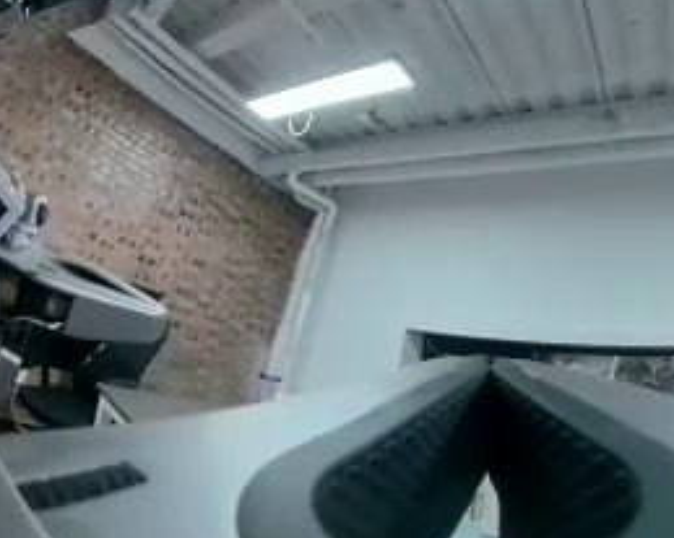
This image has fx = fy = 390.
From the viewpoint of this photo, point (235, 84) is 309.2 centimetres away.
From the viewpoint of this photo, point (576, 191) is 235.8 centimetres away.
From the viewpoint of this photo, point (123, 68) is 260.2 centimetres away.
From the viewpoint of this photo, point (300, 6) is 182.5 centimetres away.
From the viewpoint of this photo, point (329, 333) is 347.1 centimetres away.
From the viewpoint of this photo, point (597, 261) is 220.0 centimetres away.
